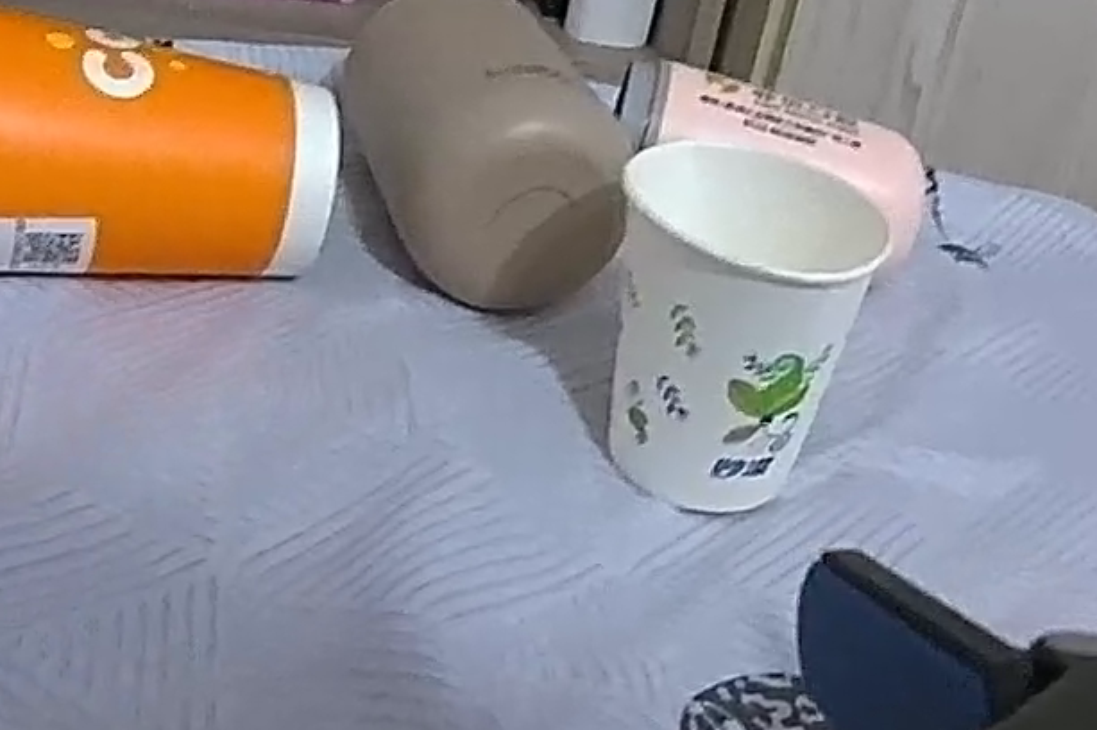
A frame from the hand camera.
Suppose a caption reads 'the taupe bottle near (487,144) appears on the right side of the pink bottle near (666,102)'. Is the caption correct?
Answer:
no
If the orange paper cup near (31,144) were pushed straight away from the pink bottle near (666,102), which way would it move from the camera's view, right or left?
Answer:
left
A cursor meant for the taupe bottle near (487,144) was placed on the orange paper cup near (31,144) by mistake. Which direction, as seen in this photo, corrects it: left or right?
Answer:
right
